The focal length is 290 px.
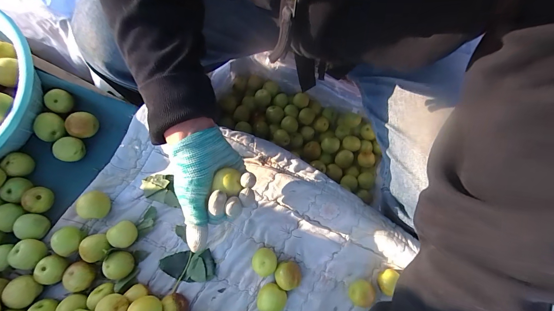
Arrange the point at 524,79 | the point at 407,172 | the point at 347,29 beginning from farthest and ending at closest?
the point at 407,172 > the point at 347,29 > the point at 524,79

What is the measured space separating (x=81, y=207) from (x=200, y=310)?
0.206 m

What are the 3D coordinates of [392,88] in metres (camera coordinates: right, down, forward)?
(0.165, -0.095, 0.411)

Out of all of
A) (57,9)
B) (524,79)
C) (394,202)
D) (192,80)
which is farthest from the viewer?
(57,9)

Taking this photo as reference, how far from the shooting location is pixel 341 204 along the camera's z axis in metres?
0.400

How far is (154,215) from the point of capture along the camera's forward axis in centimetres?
39.9

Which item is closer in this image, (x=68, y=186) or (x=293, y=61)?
(x=68, y=186)

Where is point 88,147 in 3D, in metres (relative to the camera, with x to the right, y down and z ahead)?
(-0.278, -0.012, 0.425)

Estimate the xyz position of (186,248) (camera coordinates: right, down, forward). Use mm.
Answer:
(-124, 128, 393)

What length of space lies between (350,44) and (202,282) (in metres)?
0.332

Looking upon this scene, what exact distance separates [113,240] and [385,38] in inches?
15.07

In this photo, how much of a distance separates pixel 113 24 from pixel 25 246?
0.297m

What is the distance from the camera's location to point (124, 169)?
1.371 feet

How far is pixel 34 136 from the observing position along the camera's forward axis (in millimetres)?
421

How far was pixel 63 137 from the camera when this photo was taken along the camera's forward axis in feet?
1.381

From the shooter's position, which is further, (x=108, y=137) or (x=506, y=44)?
(x=108, y=137)

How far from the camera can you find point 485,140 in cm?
19.0

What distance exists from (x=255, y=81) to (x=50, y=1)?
0.435 meters

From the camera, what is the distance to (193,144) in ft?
0.993

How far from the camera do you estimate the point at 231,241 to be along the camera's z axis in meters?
0.392

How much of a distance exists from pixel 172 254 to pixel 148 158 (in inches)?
5.59

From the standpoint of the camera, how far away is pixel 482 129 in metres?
0.191

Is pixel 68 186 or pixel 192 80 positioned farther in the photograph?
pixel 68 186
